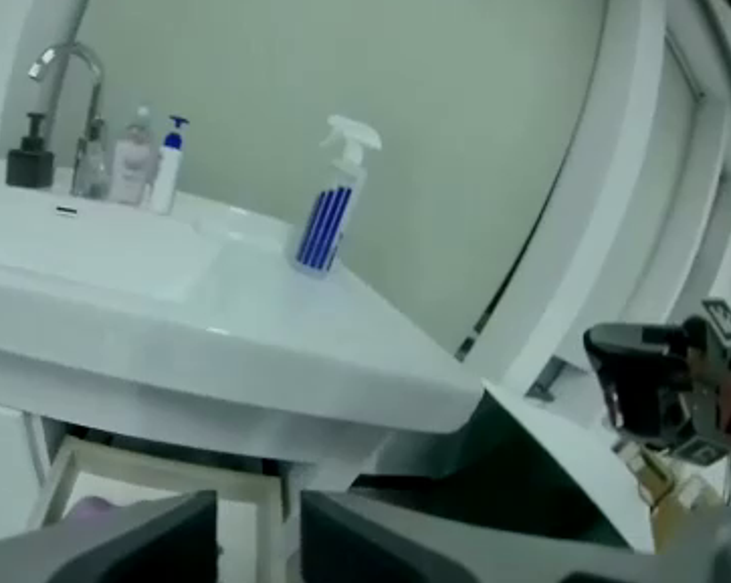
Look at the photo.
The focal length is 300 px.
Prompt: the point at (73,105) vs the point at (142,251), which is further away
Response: point at (73,105)

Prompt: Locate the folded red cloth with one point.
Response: Not visible

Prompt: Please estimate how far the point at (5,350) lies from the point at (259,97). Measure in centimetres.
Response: 80.3

